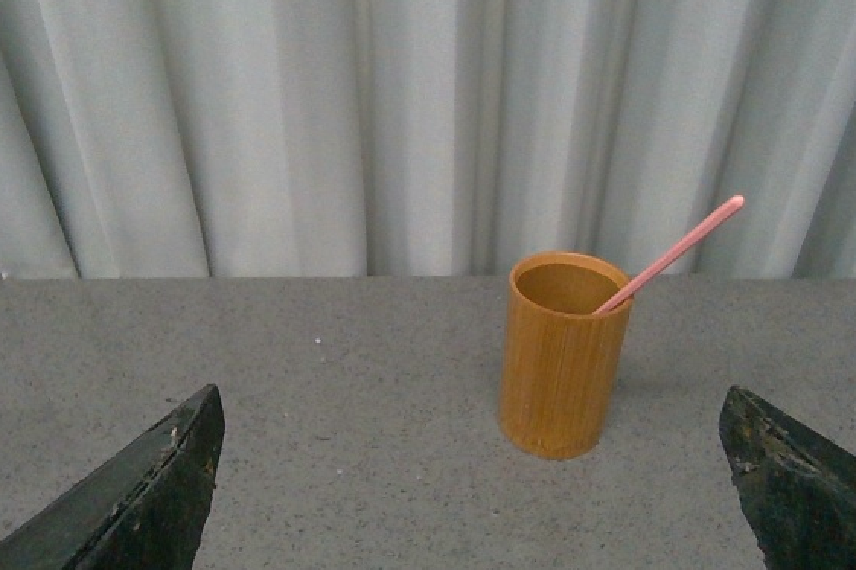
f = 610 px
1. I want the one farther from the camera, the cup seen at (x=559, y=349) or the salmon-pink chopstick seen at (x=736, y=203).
cup
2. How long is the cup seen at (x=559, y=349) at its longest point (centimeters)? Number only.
14.7
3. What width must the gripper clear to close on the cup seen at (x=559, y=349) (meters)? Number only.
0.074
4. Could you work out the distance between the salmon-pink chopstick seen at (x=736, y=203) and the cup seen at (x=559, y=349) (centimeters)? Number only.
13.4
